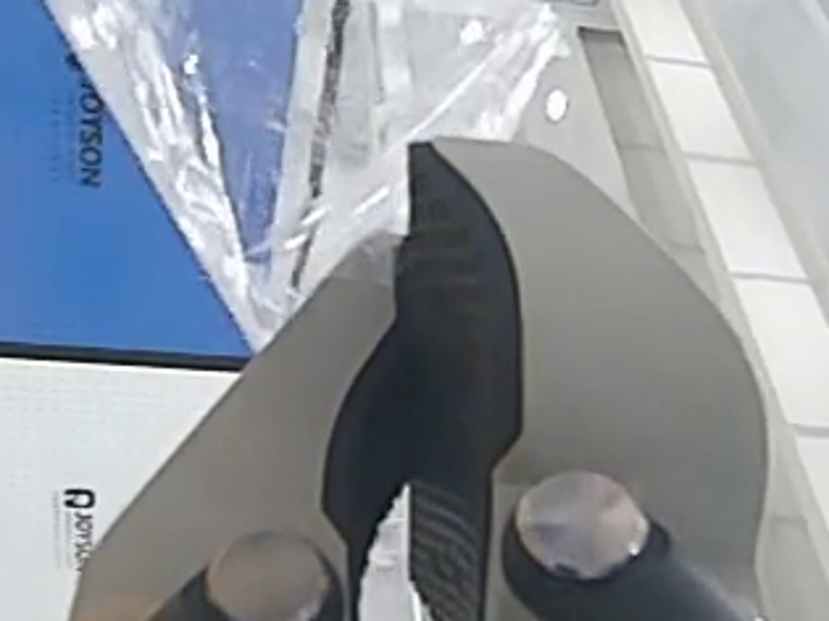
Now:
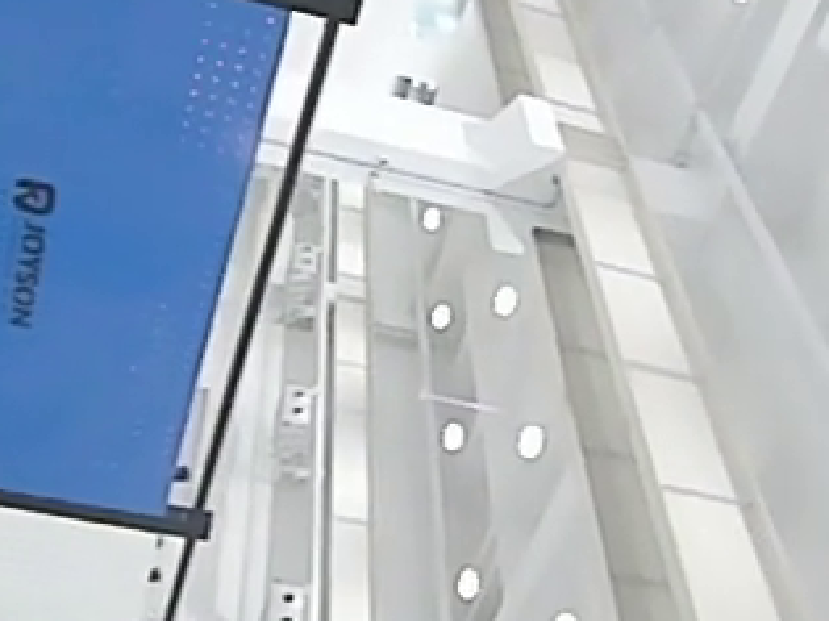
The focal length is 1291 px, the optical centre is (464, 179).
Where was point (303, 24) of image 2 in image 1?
out of view
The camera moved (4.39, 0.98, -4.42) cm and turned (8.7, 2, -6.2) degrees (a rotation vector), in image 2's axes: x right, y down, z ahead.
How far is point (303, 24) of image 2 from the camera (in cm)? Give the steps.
Same point in image 1: out of view, so can't triangulate
Depth ≈ 261.2 cm
